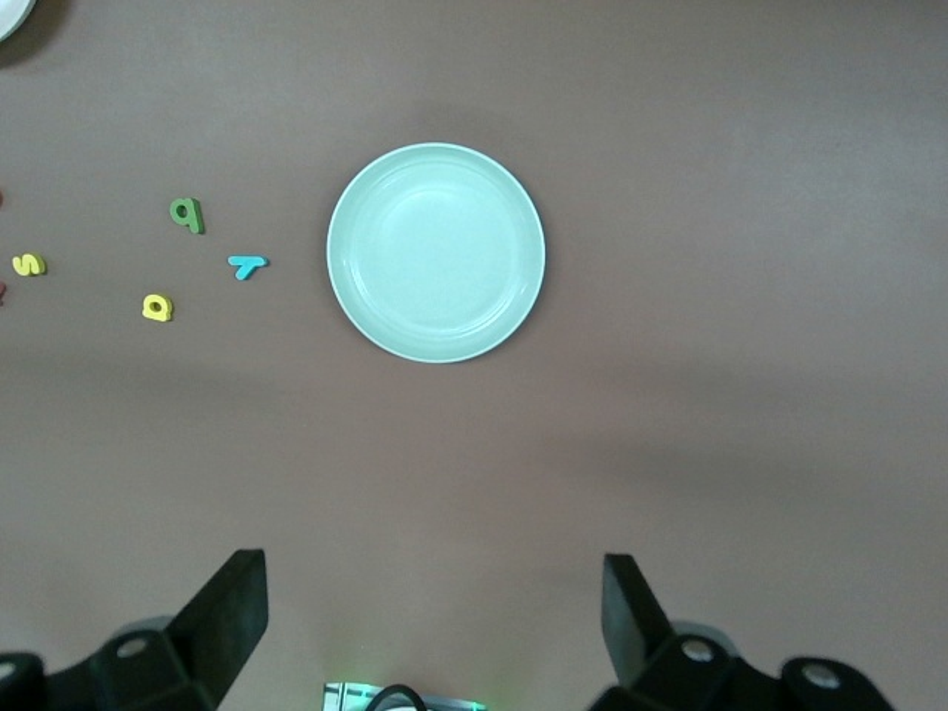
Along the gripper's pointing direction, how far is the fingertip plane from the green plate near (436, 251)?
~39.4 cm
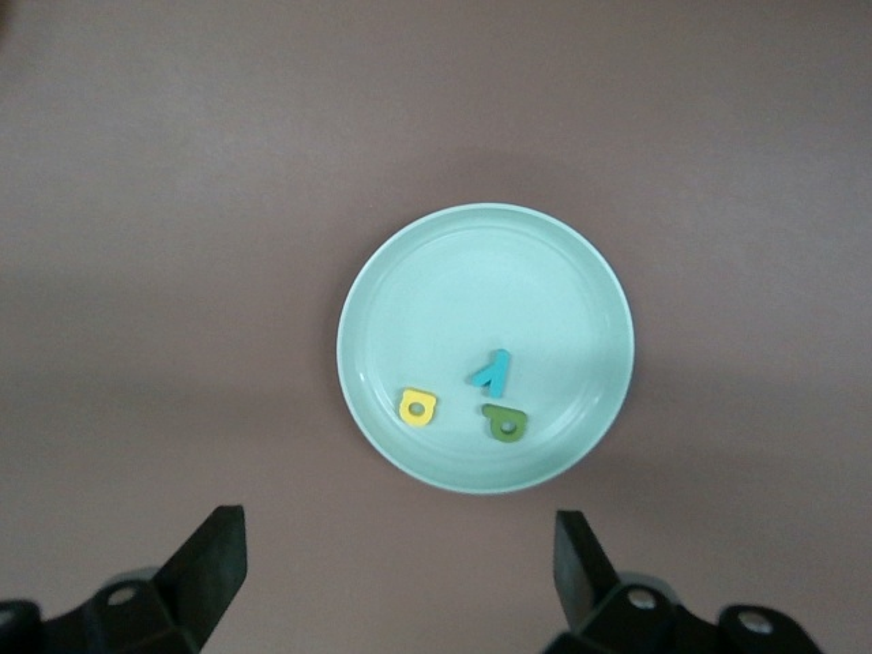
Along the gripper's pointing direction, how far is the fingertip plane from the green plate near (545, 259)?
~20.4 cm
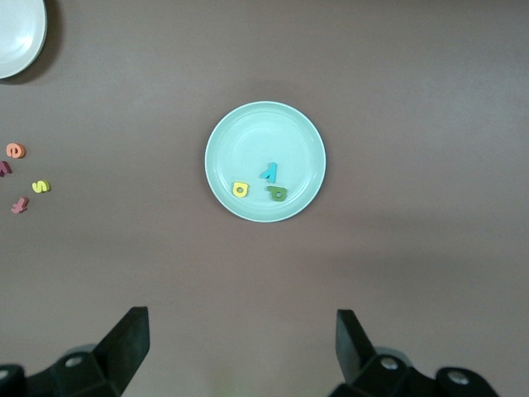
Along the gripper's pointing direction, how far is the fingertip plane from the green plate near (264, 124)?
~38.7 cm
